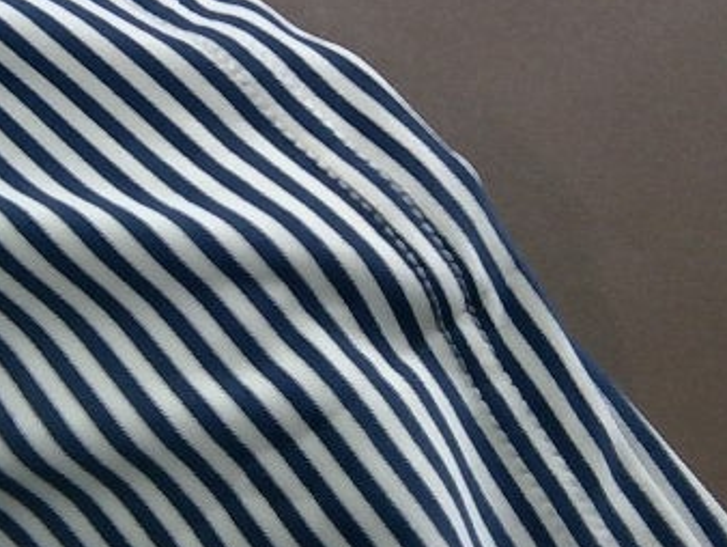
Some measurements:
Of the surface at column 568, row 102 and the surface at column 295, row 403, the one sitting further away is the surface at column 568, row 102.
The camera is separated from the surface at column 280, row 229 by 17.6 centimeters.
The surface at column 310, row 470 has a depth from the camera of 17.0 centimeters.
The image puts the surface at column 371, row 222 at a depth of 18.0 centimeters.
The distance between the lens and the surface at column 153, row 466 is 16.8 centimeters.
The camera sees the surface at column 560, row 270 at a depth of 19.0 centimeters.
